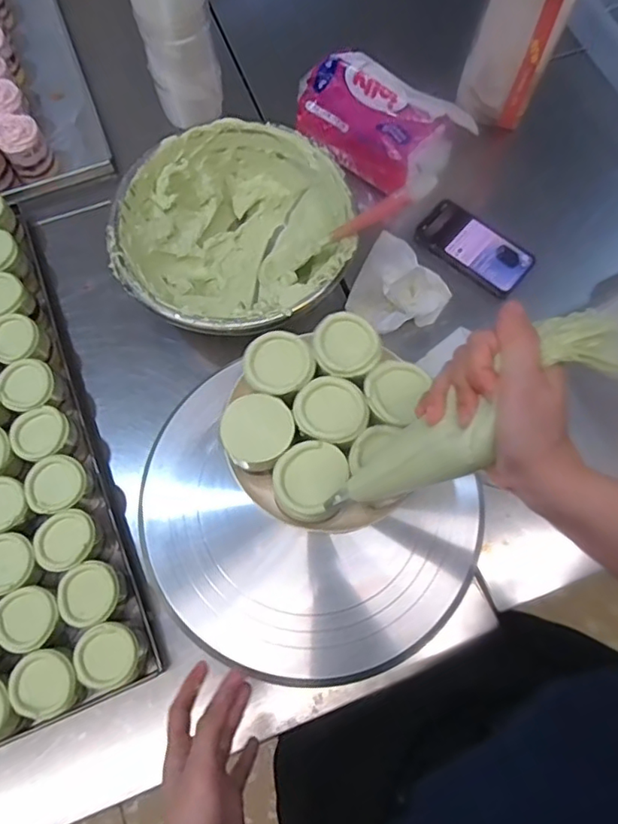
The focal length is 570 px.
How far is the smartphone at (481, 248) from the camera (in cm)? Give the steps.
Edges: (426, 216), (521, 280)
Actual size parallel to the image plane ≈ 14.6 cm
Apparent size = √((521 - 426)² + (280 - 216)²) = 115 px
Depth = focal length · actual size / apparent size = 570 · 14.6 / 115 = 72.4 cm
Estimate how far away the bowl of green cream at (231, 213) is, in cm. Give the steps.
Edges: (106, 238), (356, 238)
Actual size parallel to the image plane ≈ 29.5 cm
Apparent size = 356 - 106 = 250 px
Depth = focal length · actual size / apparent size = 570 · 29.5 / 250 = 67.3 cm
